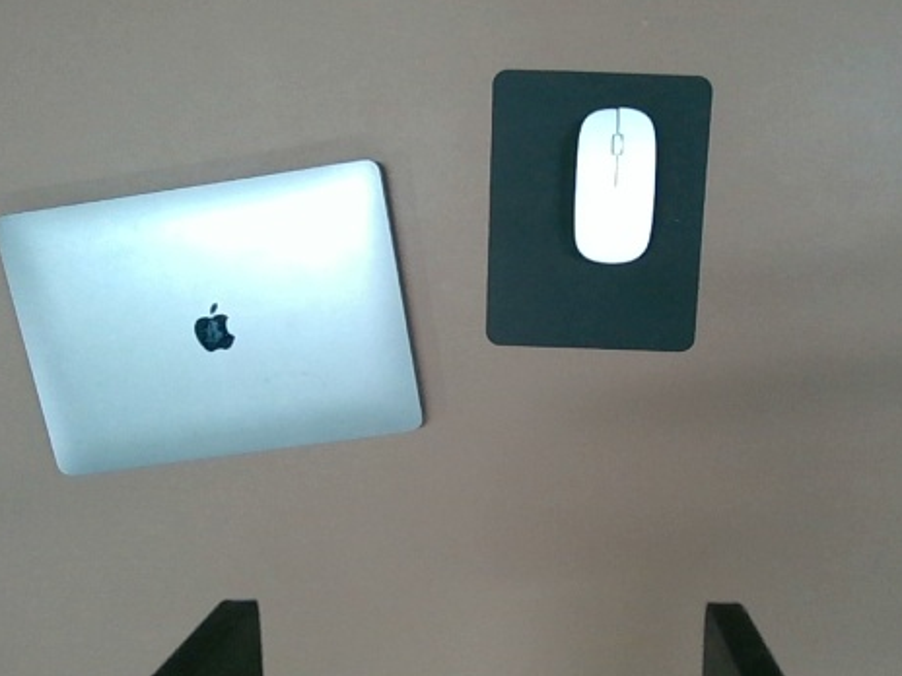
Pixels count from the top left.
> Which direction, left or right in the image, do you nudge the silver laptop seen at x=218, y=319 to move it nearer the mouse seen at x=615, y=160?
right
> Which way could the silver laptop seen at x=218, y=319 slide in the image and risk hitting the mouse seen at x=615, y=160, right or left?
right
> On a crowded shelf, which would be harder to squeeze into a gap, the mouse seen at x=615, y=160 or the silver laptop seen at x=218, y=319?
the silver laptop
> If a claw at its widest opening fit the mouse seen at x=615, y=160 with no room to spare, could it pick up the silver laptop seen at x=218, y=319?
no
